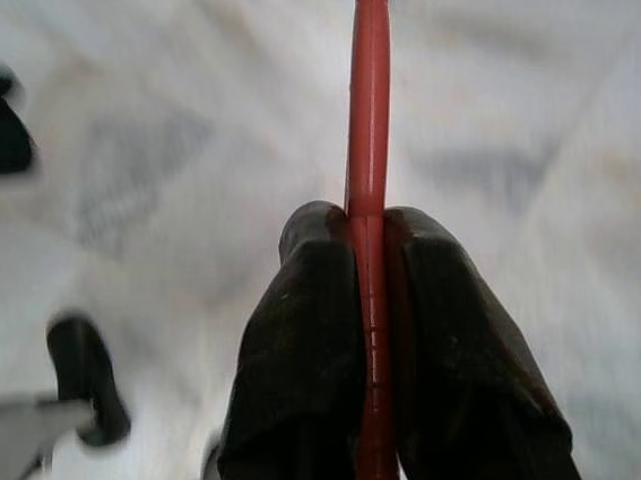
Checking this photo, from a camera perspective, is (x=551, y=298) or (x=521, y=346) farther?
(x=551, y=298)

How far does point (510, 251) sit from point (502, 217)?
0.166ft

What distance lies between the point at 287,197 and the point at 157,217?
185 millimetres

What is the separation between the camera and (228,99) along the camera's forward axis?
0.65 meters

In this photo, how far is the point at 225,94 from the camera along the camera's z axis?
2.129ft

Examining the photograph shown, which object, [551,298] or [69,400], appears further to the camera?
[551,298]

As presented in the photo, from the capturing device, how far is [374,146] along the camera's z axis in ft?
0.31

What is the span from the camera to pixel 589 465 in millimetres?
657

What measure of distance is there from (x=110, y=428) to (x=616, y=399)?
27.43 inches

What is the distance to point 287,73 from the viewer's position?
65.6 centimetres

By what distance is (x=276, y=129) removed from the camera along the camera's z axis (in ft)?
2.14

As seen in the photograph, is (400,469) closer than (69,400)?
Yes

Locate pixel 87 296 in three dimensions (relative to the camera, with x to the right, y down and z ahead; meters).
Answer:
(-0.315, 0.076, 0.615)

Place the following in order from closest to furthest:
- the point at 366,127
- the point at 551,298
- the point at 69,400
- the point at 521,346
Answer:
the point at 521,346, the point at 366,127, the point at 69,400, the point at 551,298

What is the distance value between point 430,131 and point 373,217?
61.6 cm

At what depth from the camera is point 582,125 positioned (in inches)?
26.98

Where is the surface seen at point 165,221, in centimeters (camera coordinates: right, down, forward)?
(-21.7, -2.6, 63.8)

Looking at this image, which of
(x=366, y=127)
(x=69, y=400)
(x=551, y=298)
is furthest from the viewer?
(x=551, y=298)

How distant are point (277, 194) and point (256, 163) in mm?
55

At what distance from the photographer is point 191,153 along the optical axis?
646 mm

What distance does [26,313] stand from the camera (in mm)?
607

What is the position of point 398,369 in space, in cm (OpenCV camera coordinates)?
(1.1, 1.9, 6.8)

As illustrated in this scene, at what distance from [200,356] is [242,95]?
1.217 feet
